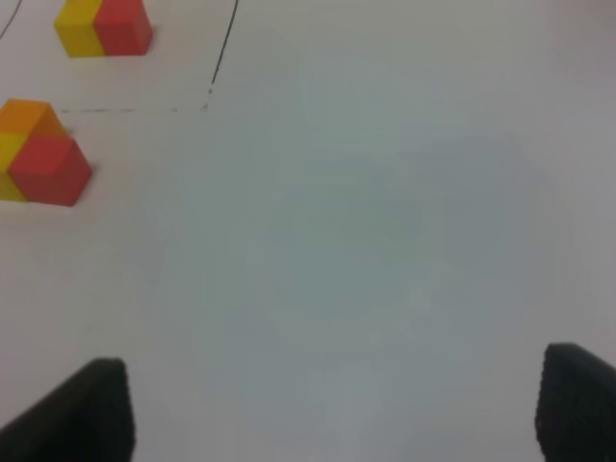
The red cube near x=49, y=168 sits 17.6 inches from the camera.
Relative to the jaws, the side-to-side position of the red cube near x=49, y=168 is 7.9 inches to the left.
